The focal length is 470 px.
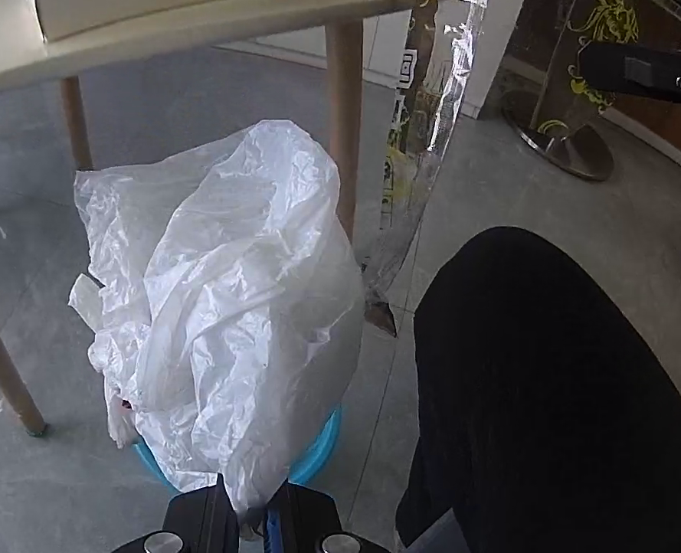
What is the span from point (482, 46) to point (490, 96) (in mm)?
312

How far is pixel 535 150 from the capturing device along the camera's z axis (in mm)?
1411

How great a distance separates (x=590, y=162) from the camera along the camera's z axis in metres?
1.43

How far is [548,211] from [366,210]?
1.844ft

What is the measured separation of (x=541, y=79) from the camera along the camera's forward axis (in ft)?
5.69

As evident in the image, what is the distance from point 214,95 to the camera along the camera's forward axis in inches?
51.26

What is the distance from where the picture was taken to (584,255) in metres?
1.20

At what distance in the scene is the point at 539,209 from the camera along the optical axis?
125.0 centimetres

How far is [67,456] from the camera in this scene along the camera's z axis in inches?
26.13

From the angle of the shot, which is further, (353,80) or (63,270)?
(63,270)

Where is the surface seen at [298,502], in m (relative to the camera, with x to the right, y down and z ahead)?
(-0.007, 0.044, 0.086)

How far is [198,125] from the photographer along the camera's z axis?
120.6cm

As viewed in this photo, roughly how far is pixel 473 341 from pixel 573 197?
3.995 ft

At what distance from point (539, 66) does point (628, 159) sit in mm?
509

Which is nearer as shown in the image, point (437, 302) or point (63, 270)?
point (437, 302)

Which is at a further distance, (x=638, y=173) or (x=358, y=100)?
(x=638, y=173)

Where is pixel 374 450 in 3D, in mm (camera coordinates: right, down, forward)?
(65, 294, 773)
